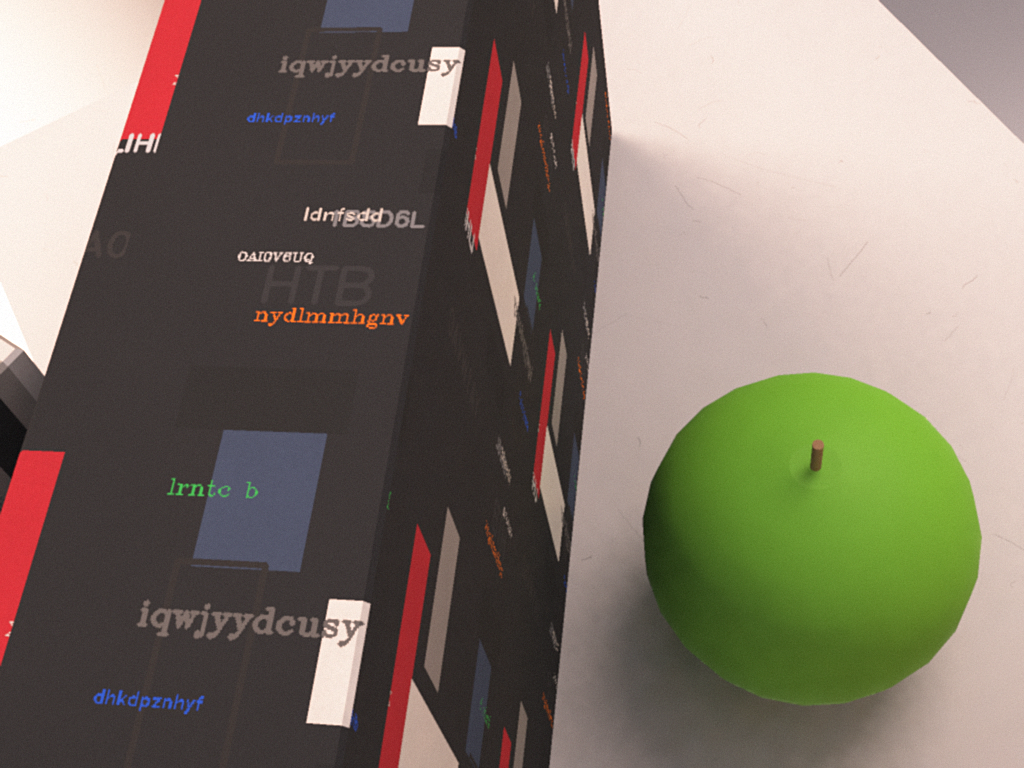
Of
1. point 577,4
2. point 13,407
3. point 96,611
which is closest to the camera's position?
point 96,611

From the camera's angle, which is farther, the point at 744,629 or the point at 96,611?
the point at 744,629

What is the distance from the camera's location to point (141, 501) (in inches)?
7.84

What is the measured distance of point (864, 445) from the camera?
32.2 cm

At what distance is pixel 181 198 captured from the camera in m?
0.227

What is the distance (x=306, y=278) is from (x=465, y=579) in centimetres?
6.5

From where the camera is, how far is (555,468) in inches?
14.20

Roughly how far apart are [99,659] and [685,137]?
323mm

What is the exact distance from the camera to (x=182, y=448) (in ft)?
0.665

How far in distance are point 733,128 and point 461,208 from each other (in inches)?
9.82

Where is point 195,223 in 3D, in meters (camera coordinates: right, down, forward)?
(-0.049, -0.025, 0.224)

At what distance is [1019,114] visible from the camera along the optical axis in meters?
0.456

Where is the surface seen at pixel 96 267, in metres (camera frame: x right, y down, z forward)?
(-0.064, -0.018, 0.222)

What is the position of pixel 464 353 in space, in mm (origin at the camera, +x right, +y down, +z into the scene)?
(-8, -5, 243)

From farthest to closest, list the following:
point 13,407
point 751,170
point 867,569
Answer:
point 751,170 > point 867,569 > point 13,407

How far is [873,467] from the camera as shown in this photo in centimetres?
31.9

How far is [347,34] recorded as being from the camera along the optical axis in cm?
24.1

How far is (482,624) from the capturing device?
10.54 inches

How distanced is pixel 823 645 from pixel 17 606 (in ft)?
0.608

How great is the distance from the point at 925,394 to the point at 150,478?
26.7 cm

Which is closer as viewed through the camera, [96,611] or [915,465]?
[96,611]

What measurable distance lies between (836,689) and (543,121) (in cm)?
14.5
